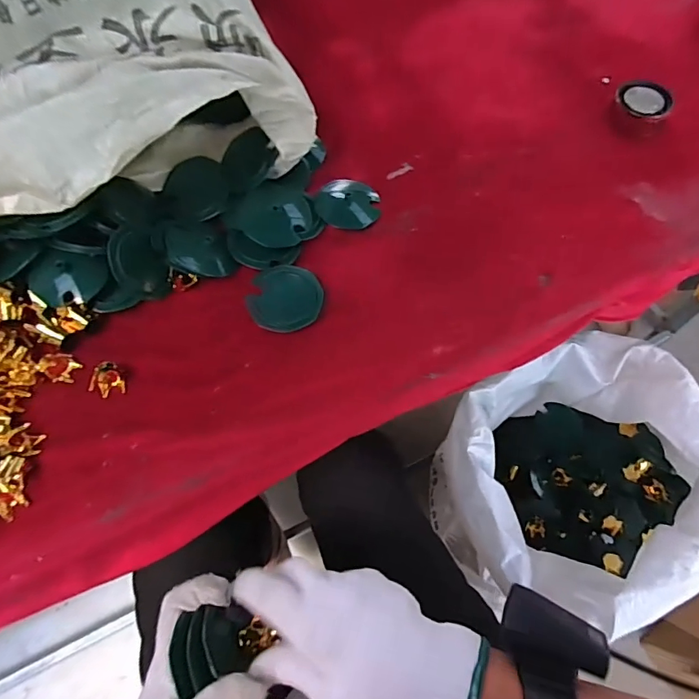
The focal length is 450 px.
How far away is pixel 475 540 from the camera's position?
59.2 cm

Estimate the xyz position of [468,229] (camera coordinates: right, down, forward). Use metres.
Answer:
(0.139, -0.137, 0.512)

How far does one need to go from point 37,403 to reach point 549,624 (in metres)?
0.489

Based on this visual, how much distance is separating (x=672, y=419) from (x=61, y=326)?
71.7 centimetres

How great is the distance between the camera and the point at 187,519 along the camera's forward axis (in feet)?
1.437

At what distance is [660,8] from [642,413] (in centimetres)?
62.3

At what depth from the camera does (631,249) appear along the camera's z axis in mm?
482

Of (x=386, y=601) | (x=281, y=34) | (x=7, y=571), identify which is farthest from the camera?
(x=281, y=34)

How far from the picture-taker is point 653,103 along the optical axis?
0.528 m

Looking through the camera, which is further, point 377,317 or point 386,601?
point 377,317

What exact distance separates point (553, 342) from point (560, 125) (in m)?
0.274

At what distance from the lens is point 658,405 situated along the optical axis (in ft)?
1.855

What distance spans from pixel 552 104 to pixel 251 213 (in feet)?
1.374

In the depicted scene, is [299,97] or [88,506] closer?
[88,506]

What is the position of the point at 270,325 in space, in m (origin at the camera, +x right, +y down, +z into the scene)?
(-0.079, -0.024, 0.471)

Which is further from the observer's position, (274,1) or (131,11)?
(274,1)

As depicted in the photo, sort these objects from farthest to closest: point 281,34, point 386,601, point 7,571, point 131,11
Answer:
point 281,34, point 131,11, point 7,571, point 386,601

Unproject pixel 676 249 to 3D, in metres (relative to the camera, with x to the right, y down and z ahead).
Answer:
(0.373, -0.114, 0.485)

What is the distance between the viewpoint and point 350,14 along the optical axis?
713 mm

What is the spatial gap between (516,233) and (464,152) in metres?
0.137

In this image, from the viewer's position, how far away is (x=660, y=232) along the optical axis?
0.485 meters

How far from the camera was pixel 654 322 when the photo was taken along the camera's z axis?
1.078 metres

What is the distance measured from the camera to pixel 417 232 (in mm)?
521
